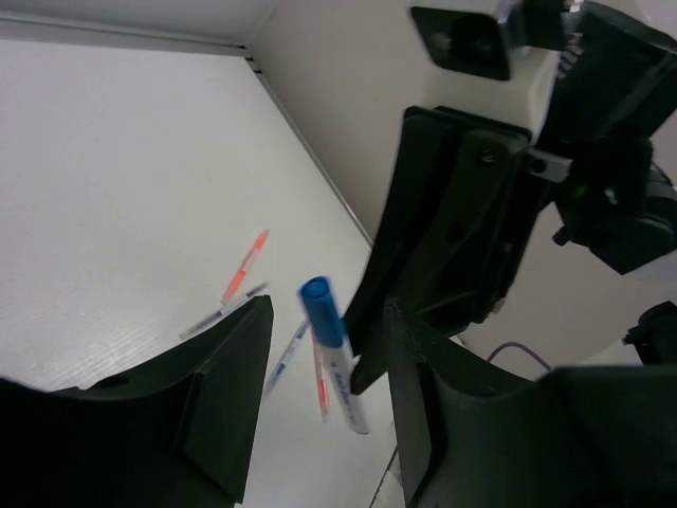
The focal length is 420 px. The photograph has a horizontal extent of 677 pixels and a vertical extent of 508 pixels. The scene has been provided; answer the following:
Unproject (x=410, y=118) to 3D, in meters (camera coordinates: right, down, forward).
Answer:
(0.031, -0.061, 0.185)

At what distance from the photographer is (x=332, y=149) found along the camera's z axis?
894mm

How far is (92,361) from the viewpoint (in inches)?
14.65

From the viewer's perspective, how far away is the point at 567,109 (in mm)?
218

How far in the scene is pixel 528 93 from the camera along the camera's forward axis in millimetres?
169

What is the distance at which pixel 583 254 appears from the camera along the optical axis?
2.465 feet

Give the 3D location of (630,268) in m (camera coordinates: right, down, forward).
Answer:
(0.192, 0.009, 0.274)

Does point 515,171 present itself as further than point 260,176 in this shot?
No

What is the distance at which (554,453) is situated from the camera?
3.6 centimetres

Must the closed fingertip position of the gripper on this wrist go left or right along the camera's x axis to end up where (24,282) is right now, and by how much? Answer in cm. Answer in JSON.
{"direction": "left", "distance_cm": 27.3}

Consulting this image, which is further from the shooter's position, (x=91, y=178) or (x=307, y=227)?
(x=307, y=227)

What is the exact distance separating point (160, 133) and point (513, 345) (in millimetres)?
774

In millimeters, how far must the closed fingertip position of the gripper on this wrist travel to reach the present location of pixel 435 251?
60

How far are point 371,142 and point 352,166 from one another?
0.068m

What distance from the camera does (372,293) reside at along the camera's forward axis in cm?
18.9

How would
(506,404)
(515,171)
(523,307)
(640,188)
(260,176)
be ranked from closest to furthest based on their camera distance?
(506,404) → (515,171) → (640,188) → (260,176) → (523,307)

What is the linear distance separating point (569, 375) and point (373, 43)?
2.773ft

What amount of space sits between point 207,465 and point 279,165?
681 millimetres

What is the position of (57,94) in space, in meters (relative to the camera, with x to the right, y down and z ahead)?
(-0.325, -0.182, 0.468)

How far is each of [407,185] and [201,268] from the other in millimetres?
380

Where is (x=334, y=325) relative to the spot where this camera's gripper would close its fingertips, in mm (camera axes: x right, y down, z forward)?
(4, 8, 7)

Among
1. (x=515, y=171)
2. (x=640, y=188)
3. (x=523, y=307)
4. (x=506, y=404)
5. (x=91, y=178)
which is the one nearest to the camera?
(x=506, y=404)

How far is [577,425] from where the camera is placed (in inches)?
1.29

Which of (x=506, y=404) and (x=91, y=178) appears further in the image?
(x=91, y=178)

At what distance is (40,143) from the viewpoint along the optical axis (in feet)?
1.404

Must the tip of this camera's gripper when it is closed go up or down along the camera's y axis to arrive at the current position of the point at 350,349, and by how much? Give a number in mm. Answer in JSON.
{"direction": "down", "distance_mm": 23}

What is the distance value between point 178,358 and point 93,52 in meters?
0.605
